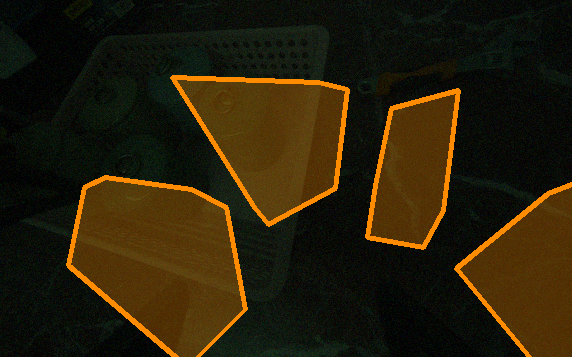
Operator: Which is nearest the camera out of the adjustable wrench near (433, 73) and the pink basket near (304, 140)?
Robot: the pink basket
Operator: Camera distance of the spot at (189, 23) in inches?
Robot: 16.2 inches
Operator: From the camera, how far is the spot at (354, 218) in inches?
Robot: 8.9 inches
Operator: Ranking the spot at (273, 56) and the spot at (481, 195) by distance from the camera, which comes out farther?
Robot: the spot at (273, 56)
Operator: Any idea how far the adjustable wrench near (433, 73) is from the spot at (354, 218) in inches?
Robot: 7.8 inches
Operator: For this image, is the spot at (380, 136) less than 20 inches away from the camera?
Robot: yes
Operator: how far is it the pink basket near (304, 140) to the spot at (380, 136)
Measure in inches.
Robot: 5.1 inches
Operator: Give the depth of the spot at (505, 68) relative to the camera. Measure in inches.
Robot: 9.3 inches
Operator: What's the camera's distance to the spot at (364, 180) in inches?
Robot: 9.4 inches
